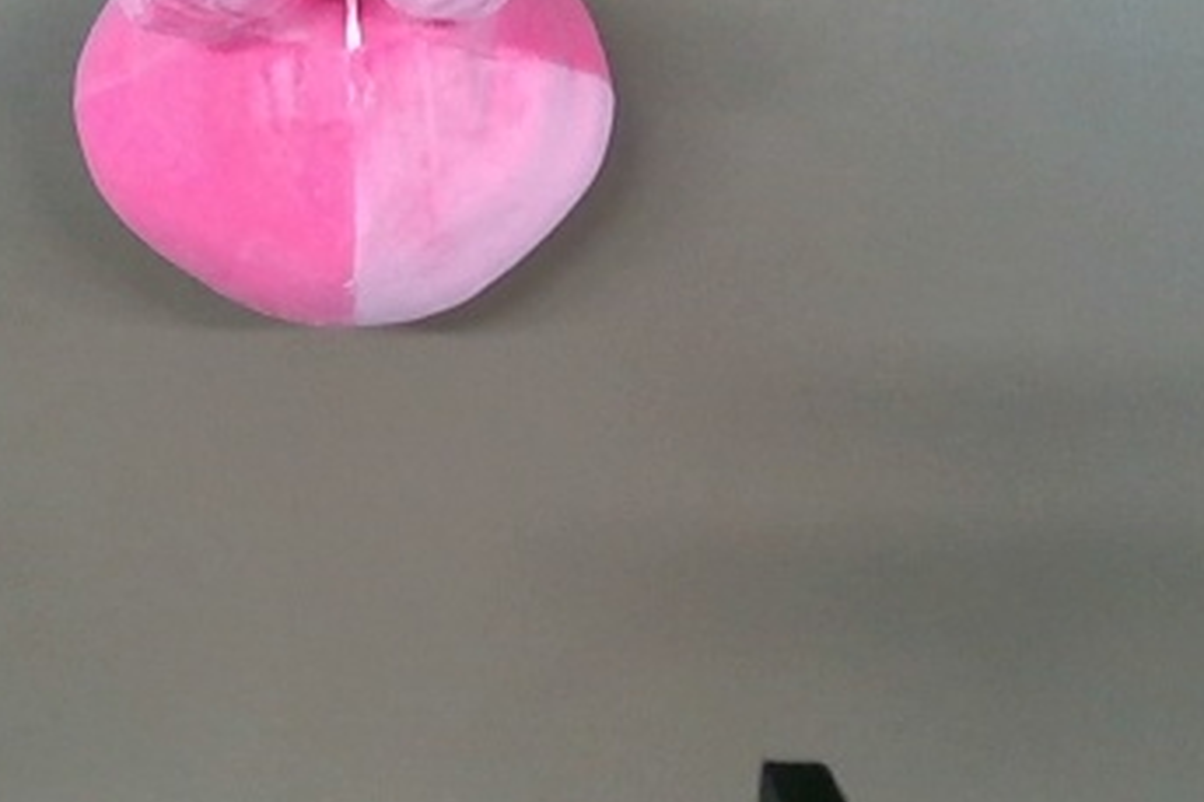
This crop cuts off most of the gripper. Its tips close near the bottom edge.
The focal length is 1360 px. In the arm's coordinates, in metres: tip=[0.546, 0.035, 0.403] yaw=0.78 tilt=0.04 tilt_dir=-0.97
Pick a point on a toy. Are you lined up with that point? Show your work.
Toy: pixel (341, 85)
Going straight down, the gripper lands at: (434, 299)
Error right in the image: about -0.023 m
Error up in the image: about 0.088 m
Image right, in the arm's axes = (cos(yaw), sin(yaw)) = (cos(0.78), sin(0.78)) = (0.711, 0.703)
Image up, in the arm's axes = (-sin(yaw), cos(yaw)) = (-0.703, 0.711)
Move = error right * image right + error up * image up = -0.023 * (0.711, 0.703) + 0.088 * (-0.703, 0.711) = (-0.078, 0.046) m
Goal = tip + move = (0.546, 0.035) + (-0.078, 0.046) = (0.468, 0.081) m
Distance to move = sqrt((-0.078)^2 + 0.046^2) = 0.091 m
Lined up (within 0.02 m)? 0.091 >= 0.02, so no
